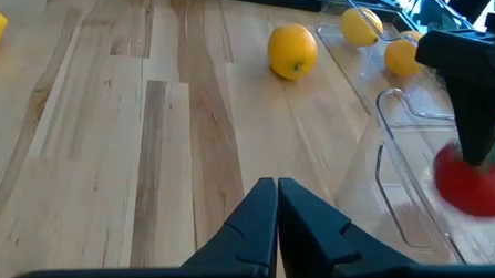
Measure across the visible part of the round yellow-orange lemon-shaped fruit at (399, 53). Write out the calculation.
Real size ≈ 5.0 cm
Edge pixels: (396, 40), (405, 75)
Apparent size = √((405 - 396)² + (75 - 40)²) = 36 px
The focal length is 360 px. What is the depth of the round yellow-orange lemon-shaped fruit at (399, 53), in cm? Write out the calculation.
Distance = focal length · real size / apparent size = 360 · 5.0 / 36 = 50.0 cm
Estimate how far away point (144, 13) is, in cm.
48.3
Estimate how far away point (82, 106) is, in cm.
33.9
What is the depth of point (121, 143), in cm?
31.8
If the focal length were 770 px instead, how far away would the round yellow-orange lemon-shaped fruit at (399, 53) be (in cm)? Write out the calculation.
Distance = focal length · real size / apparent size = 770 · 5.0 / 36 = 106.9 cm
